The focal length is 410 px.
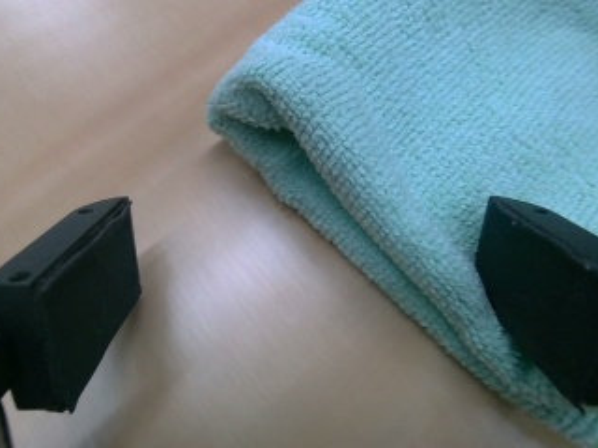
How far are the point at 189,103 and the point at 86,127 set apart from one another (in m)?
0.035

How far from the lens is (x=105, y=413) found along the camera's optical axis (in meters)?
0.099

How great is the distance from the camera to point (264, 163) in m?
0.108

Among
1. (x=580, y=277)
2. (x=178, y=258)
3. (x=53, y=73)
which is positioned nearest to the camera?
(x=580, y=277)

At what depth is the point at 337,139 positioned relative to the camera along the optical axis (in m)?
0.092

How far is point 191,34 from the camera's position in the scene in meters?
0.148

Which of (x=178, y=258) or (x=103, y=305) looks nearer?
(x=103, y=305)

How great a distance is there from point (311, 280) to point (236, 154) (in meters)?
0.048

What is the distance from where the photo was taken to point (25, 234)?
4.54 inches

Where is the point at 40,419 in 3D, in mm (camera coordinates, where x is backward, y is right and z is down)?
(-98, -65, 49)

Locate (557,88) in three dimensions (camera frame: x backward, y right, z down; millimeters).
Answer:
(-124, 77, -41)

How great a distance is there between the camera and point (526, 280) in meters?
0.083

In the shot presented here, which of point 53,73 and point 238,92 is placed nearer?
point 238,92

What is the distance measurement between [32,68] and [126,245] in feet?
0.315

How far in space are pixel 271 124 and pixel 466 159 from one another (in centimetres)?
5.2

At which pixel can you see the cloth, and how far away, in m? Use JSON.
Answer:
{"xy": [462, 120], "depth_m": 0.112}

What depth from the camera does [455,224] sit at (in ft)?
0.340

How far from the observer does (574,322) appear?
0.232 ft
